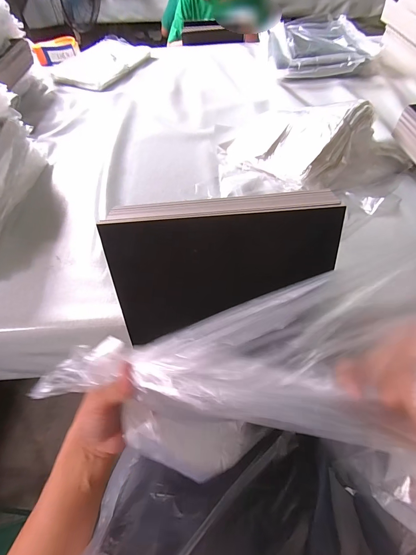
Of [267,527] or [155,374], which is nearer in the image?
[155,374]

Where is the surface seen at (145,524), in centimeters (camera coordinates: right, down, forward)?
(-5.7, 22.6, 25.6)

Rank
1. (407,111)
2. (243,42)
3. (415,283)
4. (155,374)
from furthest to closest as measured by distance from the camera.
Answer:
1. (243,42)
2. (407,111)
3. (155,374)
4. (415,283)

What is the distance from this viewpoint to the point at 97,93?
0.897 meters

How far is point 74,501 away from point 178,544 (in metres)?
0.102

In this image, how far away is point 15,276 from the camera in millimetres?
497

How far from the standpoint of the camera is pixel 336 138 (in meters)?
0.577

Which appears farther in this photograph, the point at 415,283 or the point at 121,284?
the point at 121,284

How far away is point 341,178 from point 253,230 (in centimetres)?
40.9

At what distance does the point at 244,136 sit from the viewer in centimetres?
66.6

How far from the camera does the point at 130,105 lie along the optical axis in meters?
0.834

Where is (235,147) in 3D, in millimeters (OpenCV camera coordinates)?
(67, -312, 670)

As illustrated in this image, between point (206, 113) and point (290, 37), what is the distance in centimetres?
44.4

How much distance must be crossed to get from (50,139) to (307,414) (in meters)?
0.897

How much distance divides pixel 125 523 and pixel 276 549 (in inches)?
5.31

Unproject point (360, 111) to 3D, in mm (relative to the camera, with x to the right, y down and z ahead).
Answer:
(313, -342, 575)

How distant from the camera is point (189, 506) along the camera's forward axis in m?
0.284

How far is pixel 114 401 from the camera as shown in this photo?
0.241m

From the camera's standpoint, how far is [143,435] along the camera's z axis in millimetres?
263

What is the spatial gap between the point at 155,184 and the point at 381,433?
603 millimetres

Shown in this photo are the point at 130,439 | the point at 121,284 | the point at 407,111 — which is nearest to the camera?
the point at 130,439

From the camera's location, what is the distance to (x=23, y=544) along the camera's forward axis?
0.252 meters
